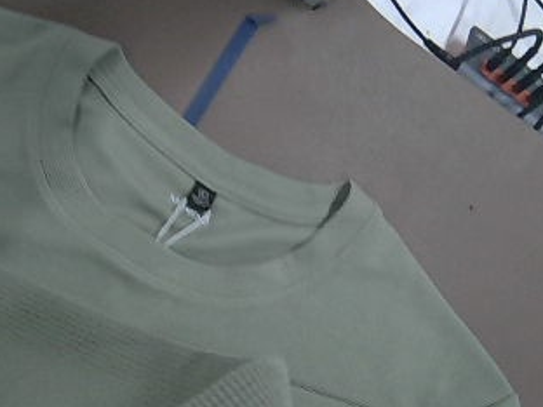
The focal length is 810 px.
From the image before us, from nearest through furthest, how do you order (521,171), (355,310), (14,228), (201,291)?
(14,228), (201,291), (355,310), (521,171)

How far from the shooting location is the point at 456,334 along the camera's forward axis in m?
0.485

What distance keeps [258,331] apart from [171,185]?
0.299 feet

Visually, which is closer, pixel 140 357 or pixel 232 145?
pixel 140 357

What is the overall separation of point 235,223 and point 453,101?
0.171 m

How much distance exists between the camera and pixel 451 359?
0.480 m

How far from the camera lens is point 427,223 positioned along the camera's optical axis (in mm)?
493

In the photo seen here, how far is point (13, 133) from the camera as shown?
0.404 meters

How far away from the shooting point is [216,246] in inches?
17.13

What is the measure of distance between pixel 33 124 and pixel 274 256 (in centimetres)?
14.3

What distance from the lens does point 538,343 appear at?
508 millimetres

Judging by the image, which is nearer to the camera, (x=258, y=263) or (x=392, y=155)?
(x=258, y=263)

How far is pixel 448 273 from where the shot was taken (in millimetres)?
492

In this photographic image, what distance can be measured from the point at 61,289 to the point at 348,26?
23.3cm

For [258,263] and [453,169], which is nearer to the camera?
[258,263]

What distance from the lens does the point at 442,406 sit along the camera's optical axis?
0.471 metres

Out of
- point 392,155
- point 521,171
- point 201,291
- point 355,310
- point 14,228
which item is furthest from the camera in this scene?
point 521,171

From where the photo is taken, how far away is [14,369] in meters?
0.374

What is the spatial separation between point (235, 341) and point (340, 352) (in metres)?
0.064

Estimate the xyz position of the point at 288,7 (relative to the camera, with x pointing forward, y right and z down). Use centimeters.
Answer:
(48.4, 1.0, -11.3)

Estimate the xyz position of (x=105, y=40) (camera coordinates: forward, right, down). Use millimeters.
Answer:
(434, -87, -84)

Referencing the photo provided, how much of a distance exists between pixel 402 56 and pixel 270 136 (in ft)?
0.355

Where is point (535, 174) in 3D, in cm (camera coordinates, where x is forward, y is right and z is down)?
(53.4, 17.2, -1.8)
